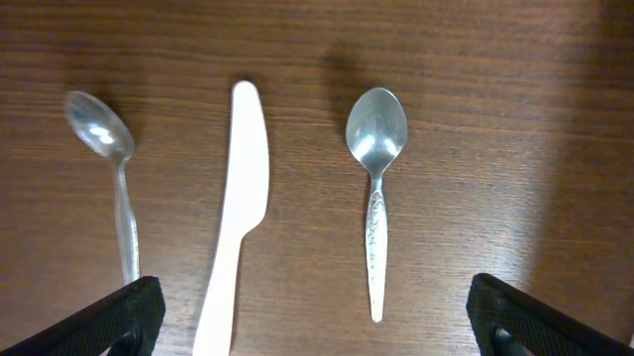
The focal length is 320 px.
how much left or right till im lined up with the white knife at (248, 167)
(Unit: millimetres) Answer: 35 to the left
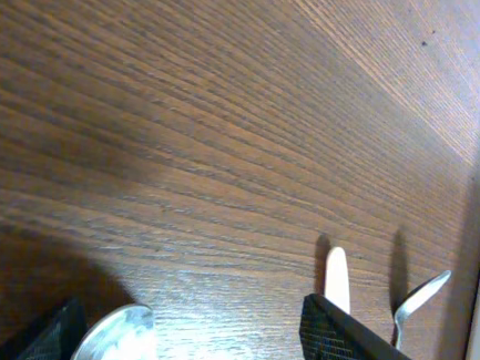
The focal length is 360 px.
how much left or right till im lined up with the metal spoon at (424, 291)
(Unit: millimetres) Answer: 137 to the right
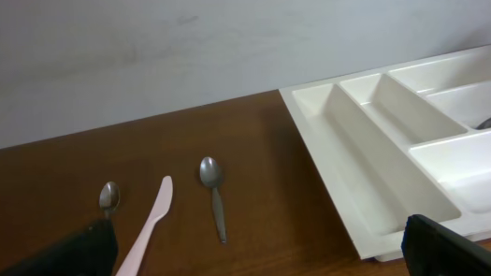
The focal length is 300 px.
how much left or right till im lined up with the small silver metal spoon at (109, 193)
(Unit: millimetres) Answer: 201 to the left
